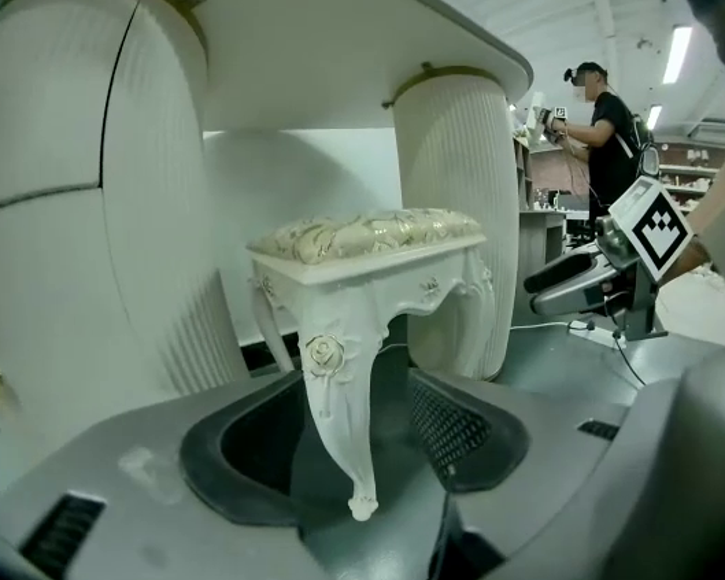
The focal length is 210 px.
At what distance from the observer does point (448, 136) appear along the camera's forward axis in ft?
1.059

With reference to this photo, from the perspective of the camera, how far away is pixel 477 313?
0.273 m

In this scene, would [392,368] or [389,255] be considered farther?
[392,368]

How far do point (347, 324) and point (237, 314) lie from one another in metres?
0.583

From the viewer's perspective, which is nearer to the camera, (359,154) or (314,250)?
(314,250)

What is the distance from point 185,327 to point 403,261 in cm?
21.7

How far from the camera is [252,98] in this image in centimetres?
30.6

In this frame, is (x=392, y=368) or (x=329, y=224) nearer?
(x=329, y=224)

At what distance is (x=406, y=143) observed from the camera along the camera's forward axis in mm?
387

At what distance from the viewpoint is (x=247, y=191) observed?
1.659 ft

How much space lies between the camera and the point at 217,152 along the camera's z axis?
16.79 inches

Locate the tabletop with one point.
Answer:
[324, 3]

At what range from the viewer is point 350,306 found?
144 millimetres

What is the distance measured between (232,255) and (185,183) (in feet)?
1.330

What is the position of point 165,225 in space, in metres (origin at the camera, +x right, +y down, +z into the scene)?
(-0.185, -0.057, 0.142)

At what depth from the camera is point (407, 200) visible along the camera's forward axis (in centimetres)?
44.1

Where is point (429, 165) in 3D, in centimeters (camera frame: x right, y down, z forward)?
(13.8, -25.0, 36.5)

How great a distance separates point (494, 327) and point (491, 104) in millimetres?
482
